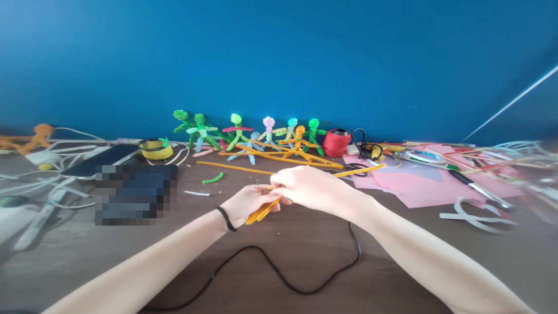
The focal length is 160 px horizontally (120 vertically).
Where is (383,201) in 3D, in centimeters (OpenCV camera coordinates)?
(22.0, 12.5, 31.5)

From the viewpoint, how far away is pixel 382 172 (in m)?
0.391

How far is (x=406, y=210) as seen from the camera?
0.299 m

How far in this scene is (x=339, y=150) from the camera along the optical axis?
1.418 feet

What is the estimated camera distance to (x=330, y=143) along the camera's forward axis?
0.424 meters

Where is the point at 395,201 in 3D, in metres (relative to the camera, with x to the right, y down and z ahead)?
(0.245, 0.125, 0.316)

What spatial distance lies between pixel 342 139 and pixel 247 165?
26.4 cm

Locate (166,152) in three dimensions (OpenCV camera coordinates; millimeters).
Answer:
(-281, -14, 396)

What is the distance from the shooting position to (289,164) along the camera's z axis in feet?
1.364

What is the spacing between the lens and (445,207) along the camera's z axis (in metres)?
0.307

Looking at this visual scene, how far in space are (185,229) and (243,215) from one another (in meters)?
0.069

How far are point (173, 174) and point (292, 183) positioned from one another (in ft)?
1.035

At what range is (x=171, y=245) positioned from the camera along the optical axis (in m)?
0.175

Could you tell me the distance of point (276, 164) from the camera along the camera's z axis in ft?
1.357

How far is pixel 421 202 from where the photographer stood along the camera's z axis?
1.027 feet

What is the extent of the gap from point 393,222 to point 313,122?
1.103 feet
